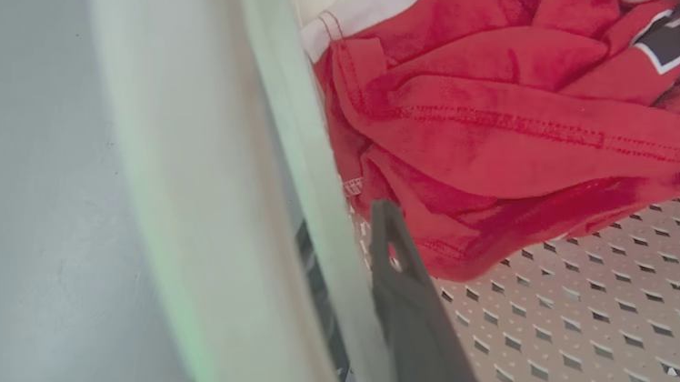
(1) closest to cam between the spot at column 445, row 72 and the spot at column 91, row 277?
Solution: The spot at column 445, row 72.
(2) Estimate the camera's range to the spot at column 607, row 68.
Solution: About 17.7 centimeters.
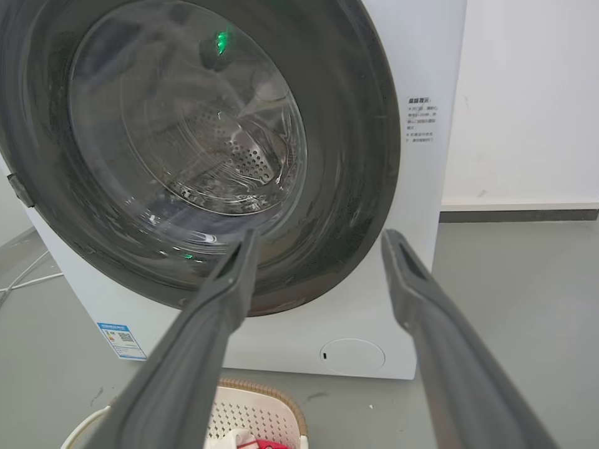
(3) closest to cam between the spot at column 236, row 58 and the spot at column 342, row 325?
Solution: The spot at column 236, row 58.
(4) Estimate the camera's range to the spot at column 501, row 313.
Solution: About 68.0 centimeters.
